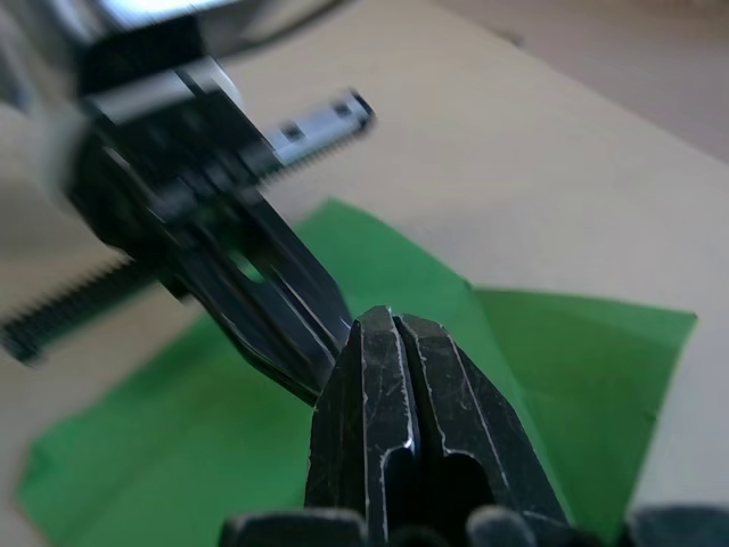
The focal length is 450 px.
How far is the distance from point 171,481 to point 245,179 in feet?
0.31

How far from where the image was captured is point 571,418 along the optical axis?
0.488ft

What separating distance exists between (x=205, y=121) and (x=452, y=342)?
0.10 meters

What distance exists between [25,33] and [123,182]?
5.0 centimetres

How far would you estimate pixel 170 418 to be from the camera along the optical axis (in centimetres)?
14.5

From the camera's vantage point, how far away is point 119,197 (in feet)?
0.42

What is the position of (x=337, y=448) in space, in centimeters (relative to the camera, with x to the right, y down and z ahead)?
(-0.4, 2.4, 6.0)

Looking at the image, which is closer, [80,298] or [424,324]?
[424,324]

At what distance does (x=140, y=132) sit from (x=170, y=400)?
86 mm

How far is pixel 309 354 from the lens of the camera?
117 millimetres

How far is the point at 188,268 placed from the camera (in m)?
0.12

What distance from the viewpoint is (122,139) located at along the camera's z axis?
11.7cm

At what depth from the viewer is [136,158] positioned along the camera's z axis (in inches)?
4.54

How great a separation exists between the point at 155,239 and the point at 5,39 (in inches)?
2.93

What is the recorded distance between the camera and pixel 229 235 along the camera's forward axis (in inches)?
5.06

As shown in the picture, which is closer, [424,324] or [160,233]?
[424,324]

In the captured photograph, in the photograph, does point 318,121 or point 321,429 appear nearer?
point 321,429

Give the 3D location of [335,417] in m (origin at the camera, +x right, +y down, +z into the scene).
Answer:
(-0.004, 0.022, 0.065)

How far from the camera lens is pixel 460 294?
6.99 inches

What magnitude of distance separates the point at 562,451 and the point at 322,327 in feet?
0.29

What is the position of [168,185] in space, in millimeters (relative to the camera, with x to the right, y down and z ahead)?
(-51, -22, 114)
